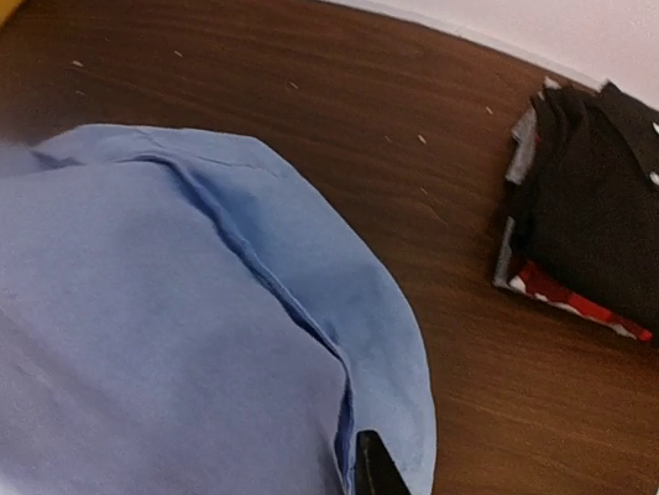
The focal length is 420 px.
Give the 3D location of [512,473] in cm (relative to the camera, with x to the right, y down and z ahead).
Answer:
(14.5, 18.2, 28.1)

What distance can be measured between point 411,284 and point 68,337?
251 millimetres

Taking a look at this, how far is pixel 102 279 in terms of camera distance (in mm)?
168

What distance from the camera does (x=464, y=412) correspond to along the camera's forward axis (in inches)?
11.77

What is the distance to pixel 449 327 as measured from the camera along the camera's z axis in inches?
12.62

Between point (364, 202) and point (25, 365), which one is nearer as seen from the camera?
point (25, 365)

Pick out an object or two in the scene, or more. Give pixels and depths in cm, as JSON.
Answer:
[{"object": "blue shirt", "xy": [150, 328], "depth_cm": 16.6}, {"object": "folded black shirt", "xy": [620, 217], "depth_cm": 26.7}]

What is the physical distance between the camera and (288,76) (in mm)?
399

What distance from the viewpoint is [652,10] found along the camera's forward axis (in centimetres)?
30.5

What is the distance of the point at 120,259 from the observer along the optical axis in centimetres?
17.2

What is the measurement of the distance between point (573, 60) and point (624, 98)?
14.4 centimetres

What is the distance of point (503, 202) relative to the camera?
0.36 meters

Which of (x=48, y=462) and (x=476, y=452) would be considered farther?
(x=476, y=452)

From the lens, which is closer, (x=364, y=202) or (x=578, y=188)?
(x=578, y=188)

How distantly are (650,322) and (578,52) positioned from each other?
33.6 cm

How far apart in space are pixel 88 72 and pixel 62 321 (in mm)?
383

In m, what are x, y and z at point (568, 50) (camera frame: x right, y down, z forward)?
(0.288, -0.233, 0.408)

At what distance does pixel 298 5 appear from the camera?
436mm
